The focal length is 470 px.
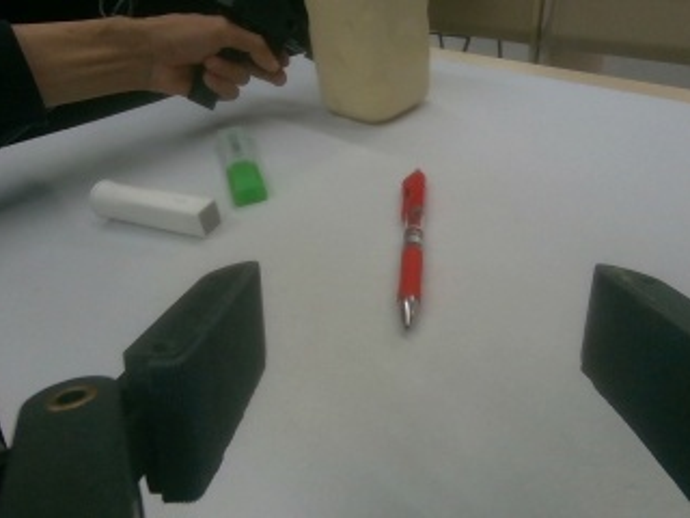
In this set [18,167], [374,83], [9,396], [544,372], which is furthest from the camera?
[18,167]

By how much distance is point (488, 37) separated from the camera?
1610 millimetres

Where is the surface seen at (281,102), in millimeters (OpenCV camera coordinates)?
(-64, -161, 488)

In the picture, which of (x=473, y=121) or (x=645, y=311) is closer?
(x=645, y=311)

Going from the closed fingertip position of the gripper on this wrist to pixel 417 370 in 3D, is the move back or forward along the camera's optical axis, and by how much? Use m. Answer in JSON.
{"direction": "forward", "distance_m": 0.090}

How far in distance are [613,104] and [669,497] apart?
35.1 centimetres

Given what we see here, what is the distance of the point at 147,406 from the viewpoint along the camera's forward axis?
0.066 m

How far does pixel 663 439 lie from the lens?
2.94 inches

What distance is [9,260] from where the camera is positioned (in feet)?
1.026

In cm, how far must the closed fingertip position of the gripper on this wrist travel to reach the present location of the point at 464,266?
14.7

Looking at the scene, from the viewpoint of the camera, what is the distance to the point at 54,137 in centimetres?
47.8

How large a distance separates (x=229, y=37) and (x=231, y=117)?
93mm

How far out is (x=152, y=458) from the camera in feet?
0.222

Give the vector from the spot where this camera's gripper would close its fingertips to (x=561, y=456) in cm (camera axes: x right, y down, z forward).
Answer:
(6.0, 6.4, 5.1)

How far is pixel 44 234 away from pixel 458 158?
0.296m

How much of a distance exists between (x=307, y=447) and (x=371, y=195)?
18.5 centimetres

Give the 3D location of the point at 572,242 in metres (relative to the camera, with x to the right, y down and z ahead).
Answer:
(0.128, -0.009, 0.253)

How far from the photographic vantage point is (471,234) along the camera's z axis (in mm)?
273

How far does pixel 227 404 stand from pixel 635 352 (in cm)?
7.2

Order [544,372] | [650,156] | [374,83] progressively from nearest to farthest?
[544,372] < [650,156] < [374,83]

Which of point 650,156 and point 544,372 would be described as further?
point 650,156

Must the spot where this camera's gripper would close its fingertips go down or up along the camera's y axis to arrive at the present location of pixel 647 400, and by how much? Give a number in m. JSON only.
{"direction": "down", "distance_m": 0.018}

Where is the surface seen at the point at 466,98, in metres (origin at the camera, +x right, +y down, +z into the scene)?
(0.118, -0.155, 0.444)

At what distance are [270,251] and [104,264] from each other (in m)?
0.102

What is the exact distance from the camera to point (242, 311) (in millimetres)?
85

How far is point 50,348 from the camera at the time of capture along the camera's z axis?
9.55 inches
